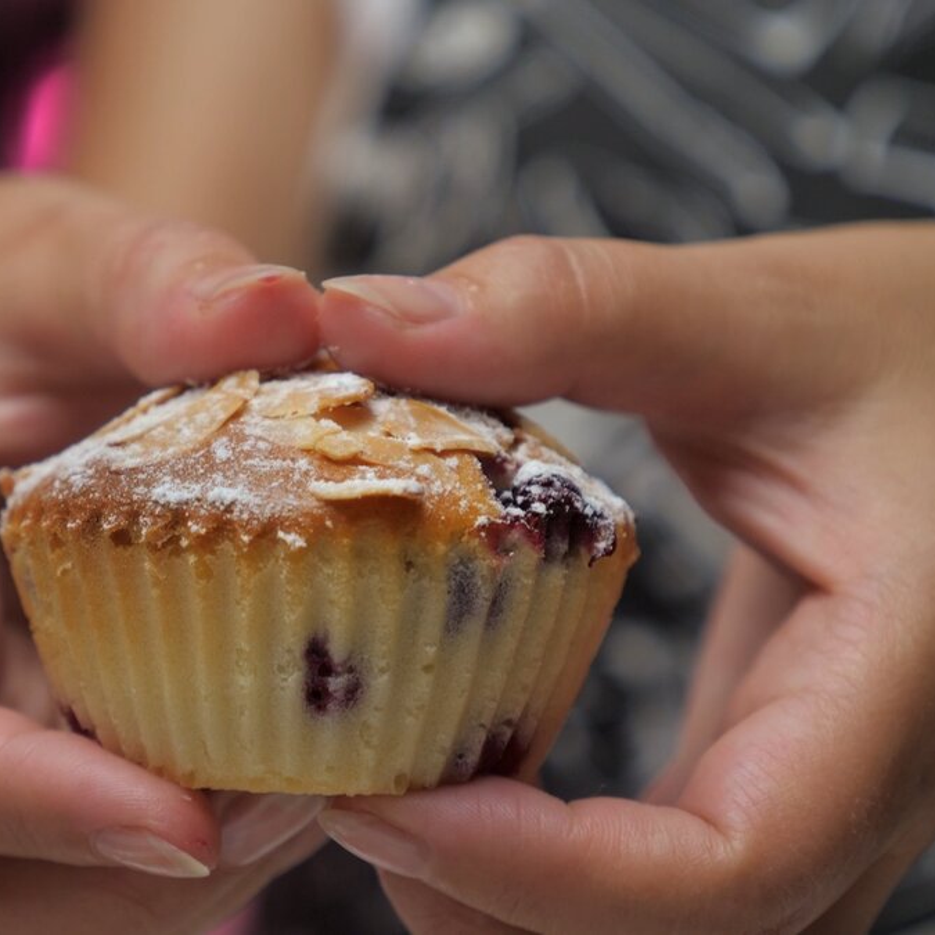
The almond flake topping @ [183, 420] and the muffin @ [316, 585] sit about 27 mm from each other.
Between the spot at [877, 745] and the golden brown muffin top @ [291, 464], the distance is 71 mm.
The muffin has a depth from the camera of 249 mm.
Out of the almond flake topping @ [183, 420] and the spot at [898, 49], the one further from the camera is the spot at [898, 49].
